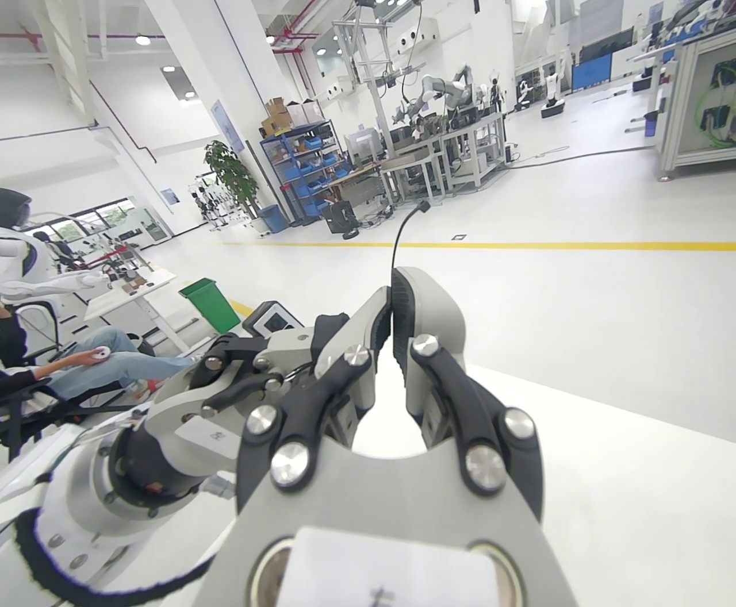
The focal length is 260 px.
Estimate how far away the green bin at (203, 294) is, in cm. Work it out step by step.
Real span ≈ 24.2 cm
Opposite edges: (202, 313), (222, 293)
Span in pixels = sqrt((222 - 202)^2 + (313 - 293)^2) = 28 px
Distance = focal length * real span / span in pixels = 260 * 24.2 / 28 = 224.7 cm
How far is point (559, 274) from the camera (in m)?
1.57
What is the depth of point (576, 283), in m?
1.47
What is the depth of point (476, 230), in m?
2.46
